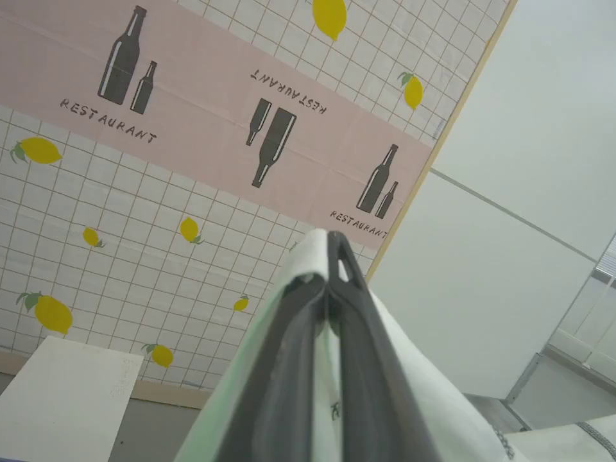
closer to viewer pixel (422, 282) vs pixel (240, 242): Pixel (240, 242)
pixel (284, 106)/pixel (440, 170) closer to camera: Pixel (284, 106)
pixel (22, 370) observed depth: 63.7 centimeters
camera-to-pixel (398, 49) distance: 69.7 centimeters
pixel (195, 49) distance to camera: 60.3 centimeters
